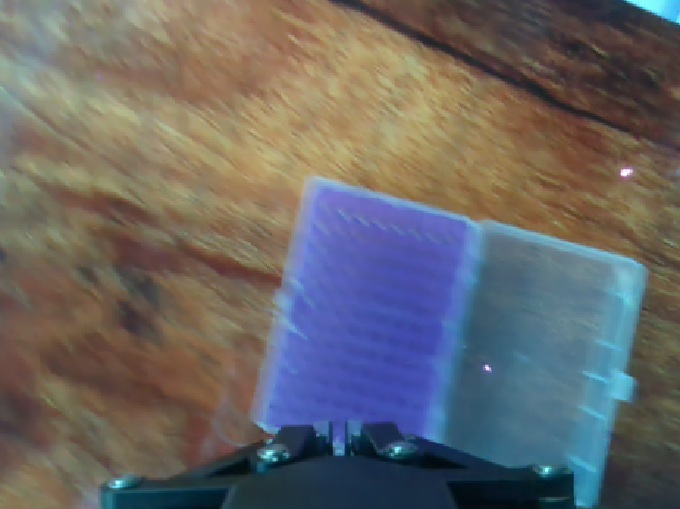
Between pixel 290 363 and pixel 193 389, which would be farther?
pixel 193 389

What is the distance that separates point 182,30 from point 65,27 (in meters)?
0.067

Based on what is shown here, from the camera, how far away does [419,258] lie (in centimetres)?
31.9

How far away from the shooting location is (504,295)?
358 mm

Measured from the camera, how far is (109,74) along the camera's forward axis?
37.4cm

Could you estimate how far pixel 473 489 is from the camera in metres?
0.118

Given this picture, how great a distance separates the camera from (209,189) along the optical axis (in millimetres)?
370

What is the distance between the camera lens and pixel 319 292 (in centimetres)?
32.4

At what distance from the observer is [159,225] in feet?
1.220

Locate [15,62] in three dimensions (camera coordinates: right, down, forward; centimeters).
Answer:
(-18.2, -10.8, 37.7)

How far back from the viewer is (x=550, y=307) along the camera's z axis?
0.357m

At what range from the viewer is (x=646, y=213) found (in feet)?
1.170

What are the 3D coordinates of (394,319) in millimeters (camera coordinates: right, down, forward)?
(26, 31, 321)

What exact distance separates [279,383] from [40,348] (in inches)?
5.77

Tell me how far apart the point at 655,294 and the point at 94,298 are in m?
0.307

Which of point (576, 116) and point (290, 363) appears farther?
point (576, 116)

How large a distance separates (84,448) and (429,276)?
0.709ft

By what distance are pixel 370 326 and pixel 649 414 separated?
0.163 meters

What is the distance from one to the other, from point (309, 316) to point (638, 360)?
7.09 inches

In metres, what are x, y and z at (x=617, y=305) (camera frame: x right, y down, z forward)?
(0.149, 0.028, 0.355)
